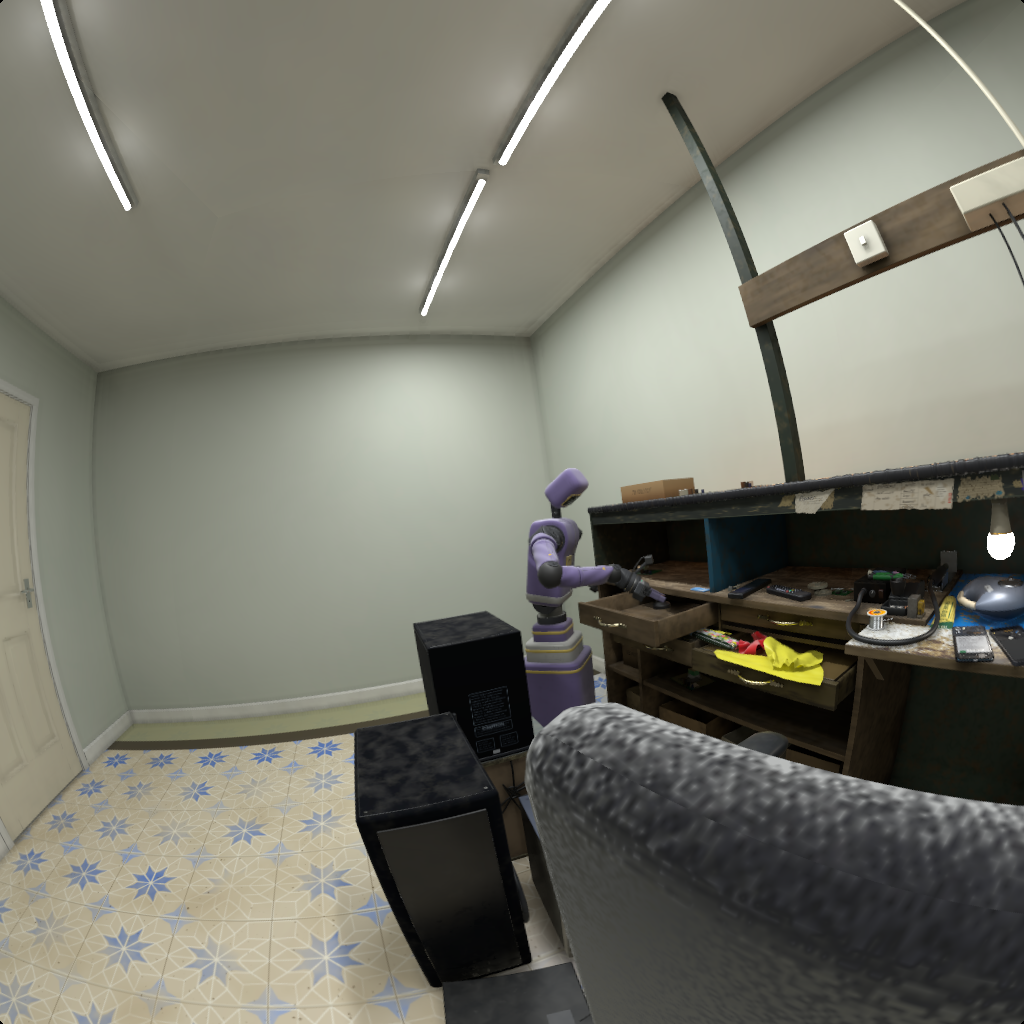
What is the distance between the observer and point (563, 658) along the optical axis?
1601 mm

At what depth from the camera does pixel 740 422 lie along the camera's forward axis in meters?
1.528

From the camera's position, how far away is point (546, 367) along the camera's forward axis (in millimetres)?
2978

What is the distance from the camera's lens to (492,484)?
2.986m

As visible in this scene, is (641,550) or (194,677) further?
(194,677)

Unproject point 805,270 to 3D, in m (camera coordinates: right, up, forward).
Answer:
(0.673, 0.554, 0.730)

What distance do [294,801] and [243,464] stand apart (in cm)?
197.8

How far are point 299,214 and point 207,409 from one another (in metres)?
1.550

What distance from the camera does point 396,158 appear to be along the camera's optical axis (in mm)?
1188

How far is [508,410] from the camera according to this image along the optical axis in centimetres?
306.0

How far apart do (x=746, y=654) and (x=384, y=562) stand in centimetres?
221.9

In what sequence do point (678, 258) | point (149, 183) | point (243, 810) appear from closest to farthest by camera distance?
point (149, 183) < point (243, 810) < point (678, 258)

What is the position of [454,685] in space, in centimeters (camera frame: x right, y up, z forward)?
(-15.1, -45.5, 107.4)

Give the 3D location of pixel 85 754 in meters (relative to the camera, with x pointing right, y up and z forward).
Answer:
(-2.358, -1.341, 1.290)

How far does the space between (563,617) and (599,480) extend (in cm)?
110.0

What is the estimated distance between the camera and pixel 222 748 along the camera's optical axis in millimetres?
1812

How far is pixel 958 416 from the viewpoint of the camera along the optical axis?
722 millimetres

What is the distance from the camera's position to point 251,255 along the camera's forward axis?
1.527 metres

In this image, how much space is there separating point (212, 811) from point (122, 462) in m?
2.218

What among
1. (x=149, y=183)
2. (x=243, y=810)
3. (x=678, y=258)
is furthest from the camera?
(x=678, y=258)

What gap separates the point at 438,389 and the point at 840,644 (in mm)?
2707

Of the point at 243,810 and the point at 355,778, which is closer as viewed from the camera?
the point at 355,778
